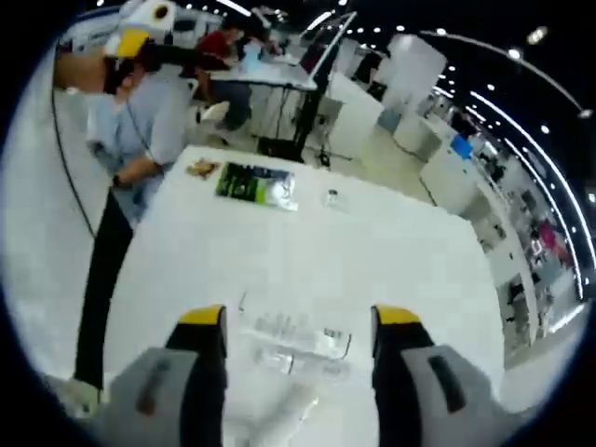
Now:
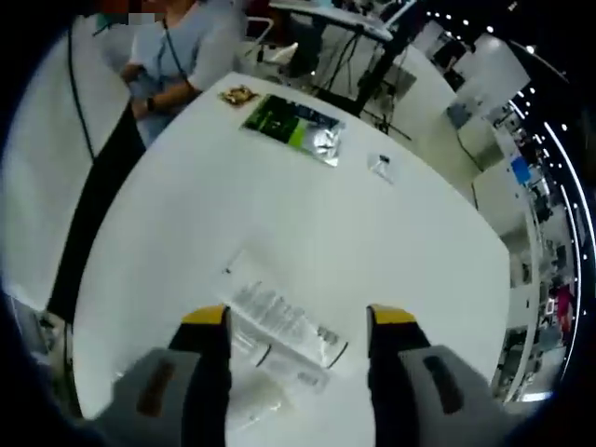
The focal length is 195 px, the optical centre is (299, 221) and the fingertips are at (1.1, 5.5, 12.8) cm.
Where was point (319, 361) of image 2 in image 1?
[335, 355]
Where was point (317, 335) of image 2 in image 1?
[324, 335]
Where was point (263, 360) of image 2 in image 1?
[291, 368]
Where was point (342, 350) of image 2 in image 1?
[348, 340]
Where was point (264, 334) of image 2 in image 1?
[284, 347]
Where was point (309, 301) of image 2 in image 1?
[311, 314]
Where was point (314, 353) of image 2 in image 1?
[327, 349]
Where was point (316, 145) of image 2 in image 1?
[278, 198]
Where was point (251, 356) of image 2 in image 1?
[281, 367]
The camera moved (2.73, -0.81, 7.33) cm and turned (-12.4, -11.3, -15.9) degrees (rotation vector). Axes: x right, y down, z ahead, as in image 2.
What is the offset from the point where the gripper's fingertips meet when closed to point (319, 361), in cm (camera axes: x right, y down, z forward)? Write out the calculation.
Match in image 1: (335, 355)
Lens distortion: noticeable, but triangulation still works here
Corrected for the turn = (335, 355) rotated by (12.4, 11.3, 15.9) degrees = (339, 313)
Disparity in y = 313 − 361 = -48 px
Pixels from centre = 313 − 221 = 92 px
Depth = (focal length × move down − pixels from centre × move ahead) / disparity = (195 × (-0.81) − 92 × 7.33) / (-48) = (-157.95 − 674.36) / (-48) = -832.31 / (-48) = 17.3 cm
Right of the camera ≈ 2.3 cm
Down from the camera ≈ 15.5 cm
Offset = (right, down, depth) − fingertips = (2.3, 15.5, 17.3) − (1.1, 5.5, 12.8) = (1.2, 10.0, 4.5) cm
Between the fingers? no
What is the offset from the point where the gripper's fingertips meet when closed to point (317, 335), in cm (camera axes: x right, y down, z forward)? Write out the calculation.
Match in image 1: (324, 335)
Lens distortion: too large to triangulate
Estimated depth ≈ 18.6 cm
Right of the camera ≈ 1.9 cm
Down from the camera ≈ 12.5 cm
Offset = (right, down, depth) − fingertips = (1.9, 12.5, 18.6) − (1.1, 5.5, 12.8) = (0.8, 7.0, 5.8) cm
Between the fingers? no
